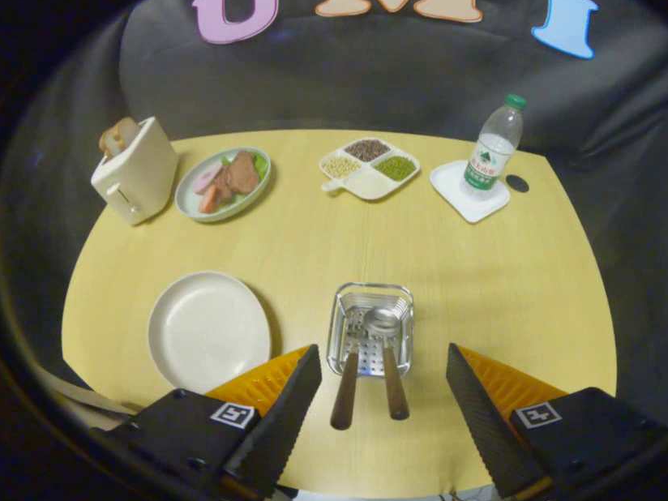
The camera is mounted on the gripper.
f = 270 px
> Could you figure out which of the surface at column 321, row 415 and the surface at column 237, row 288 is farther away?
The surface at column 237, row 288, I'd say.
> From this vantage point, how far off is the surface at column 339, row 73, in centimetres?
Its depth is about 49.6 centimeters.
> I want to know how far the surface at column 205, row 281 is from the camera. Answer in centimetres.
Approximately 38.1 centimeters.
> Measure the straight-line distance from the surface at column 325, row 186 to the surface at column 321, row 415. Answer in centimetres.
It's about 41.6 centimeters.
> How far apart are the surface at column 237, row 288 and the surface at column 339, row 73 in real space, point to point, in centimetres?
Estimated: 56.6 centimeters.
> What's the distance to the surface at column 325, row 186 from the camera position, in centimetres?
46.4 centimeters or so.
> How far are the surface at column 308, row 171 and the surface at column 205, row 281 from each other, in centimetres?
Around 31.5 centimeters, point to point.
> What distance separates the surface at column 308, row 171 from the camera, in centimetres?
Estimated at 52.5 centimeters.
